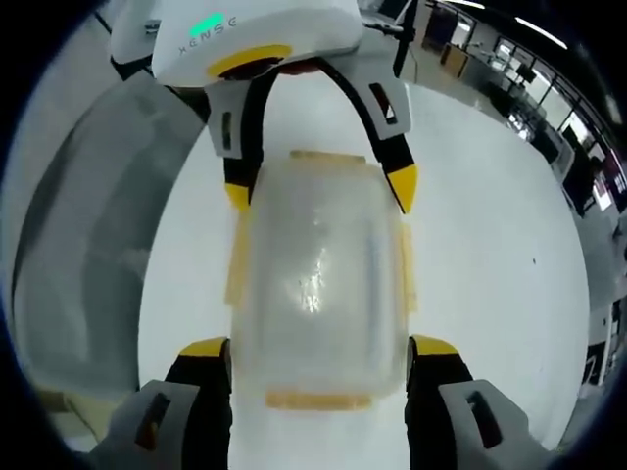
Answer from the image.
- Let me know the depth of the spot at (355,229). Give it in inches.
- About 7.2 in from the camera.
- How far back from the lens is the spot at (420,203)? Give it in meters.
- Maybe 0.236 m.
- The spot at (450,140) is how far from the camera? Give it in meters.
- That's 0.303 m.
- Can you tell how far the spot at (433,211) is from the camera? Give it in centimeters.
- 23.3 cm, roughly.
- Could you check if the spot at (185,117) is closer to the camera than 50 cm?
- yes
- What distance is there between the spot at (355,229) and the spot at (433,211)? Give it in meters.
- They're about 0.129 m apart.
